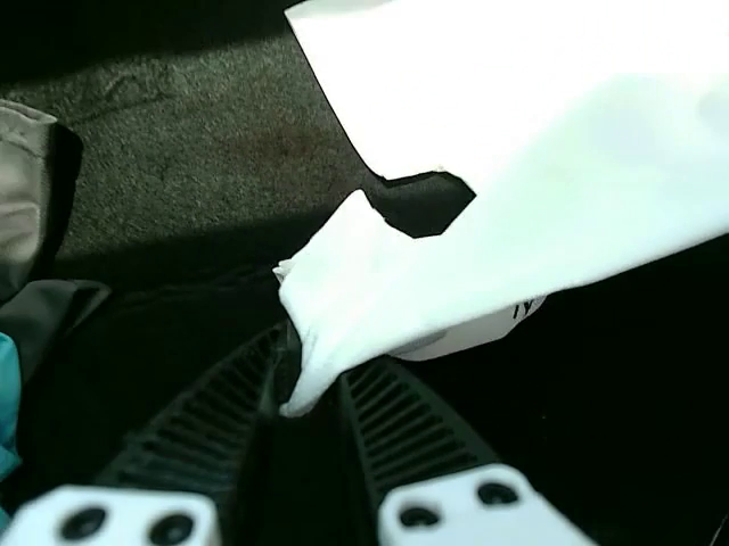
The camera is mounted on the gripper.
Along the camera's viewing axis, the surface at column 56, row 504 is 3 inches out.
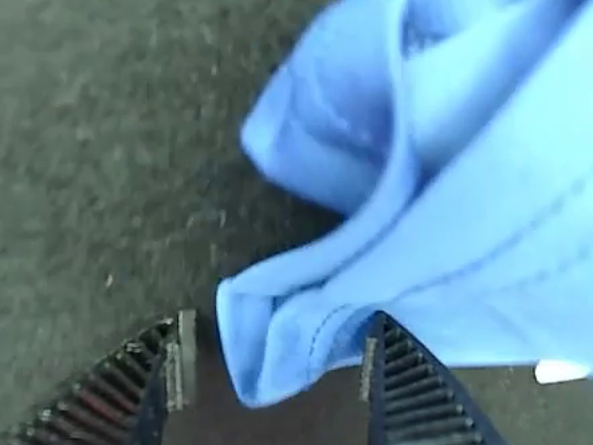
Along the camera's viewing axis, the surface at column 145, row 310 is 5 inches out.
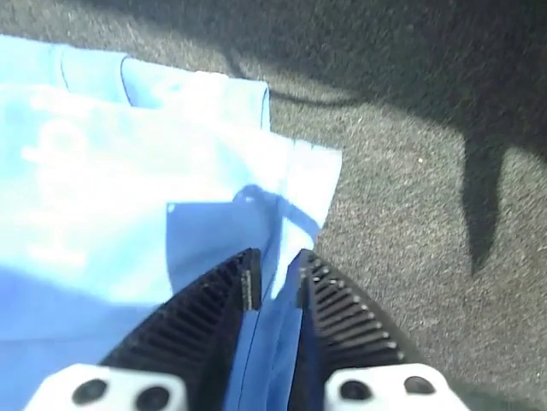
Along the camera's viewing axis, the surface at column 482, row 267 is 7 inches out.
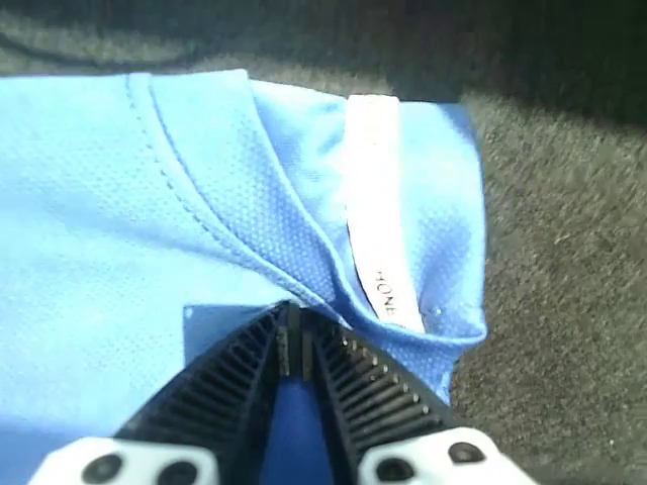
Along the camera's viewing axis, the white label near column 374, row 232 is 5 inches out.
